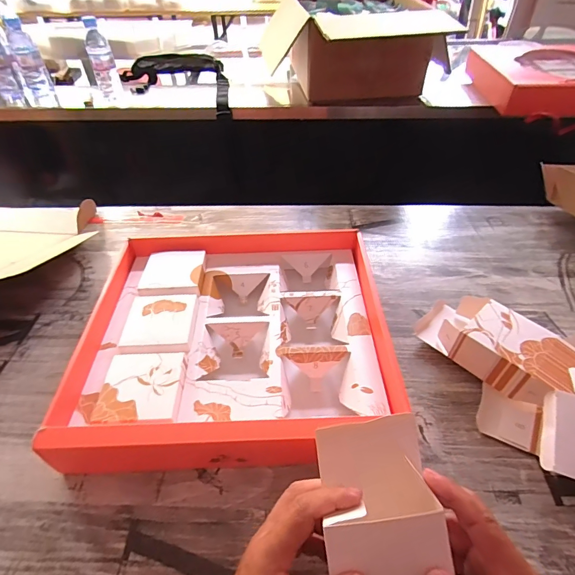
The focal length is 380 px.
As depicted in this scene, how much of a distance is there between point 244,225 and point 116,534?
1.724 ft

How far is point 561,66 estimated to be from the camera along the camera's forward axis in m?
1.00

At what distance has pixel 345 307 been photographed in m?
0.53

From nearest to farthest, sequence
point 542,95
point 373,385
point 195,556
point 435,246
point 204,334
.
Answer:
point 195,556 → point 373,385 → point 204,334 → point 435,246 → point 542,95

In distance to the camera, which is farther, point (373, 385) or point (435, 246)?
point (435, 246)

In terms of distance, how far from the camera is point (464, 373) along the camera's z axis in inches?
19.13

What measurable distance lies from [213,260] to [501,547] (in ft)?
1.59

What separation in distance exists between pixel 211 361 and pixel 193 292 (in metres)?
0.11

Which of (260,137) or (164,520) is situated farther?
(260,137)

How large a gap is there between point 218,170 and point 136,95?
1180mm

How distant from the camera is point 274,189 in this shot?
2.17m

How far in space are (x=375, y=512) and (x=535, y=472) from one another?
23.2 cm

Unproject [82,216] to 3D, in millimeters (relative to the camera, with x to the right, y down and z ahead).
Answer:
(-395, -137, 737)

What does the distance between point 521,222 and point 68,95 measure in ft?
4.00

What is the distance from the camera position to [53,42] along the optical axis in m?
1.26

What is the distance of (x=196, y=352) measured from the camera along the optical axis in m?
0.48

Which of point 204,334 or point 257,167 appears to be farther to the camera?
point 257,167

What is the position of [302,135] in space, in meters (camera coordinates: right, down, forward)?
(0.071, -0.726, 1.830)

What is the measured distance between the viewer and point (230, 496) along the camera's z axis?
39.4 cm

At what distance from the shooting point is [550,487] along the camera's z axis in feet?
1.30

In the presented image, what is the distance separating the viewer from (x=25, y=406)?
0.48 m

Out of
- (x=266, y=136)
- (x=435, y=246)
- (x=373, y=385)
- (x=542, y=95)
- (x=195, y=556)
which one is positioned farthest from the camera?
(x=266, y=136)

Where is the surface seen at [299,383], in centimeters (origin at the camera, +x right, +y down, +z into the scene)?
(1.5, 12.3, 48.8)
